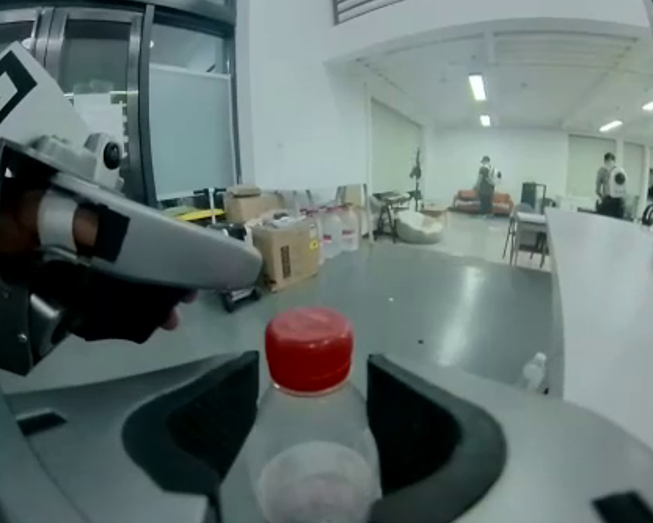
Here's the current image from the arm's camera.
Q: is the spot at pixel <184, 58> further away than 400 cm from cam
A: nope
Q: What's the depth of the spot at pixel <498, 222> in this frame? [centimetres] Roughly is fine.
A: 524 cm
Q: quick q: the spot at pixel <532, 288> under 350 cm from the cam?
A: yep
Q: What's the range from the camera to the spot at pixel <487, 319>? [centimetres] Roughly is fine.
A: 133 cm
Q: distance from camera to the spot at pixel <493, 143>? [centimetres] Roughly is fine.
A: 530 cm
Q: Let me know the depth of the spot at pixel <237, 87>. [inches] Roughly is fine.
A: 77 in
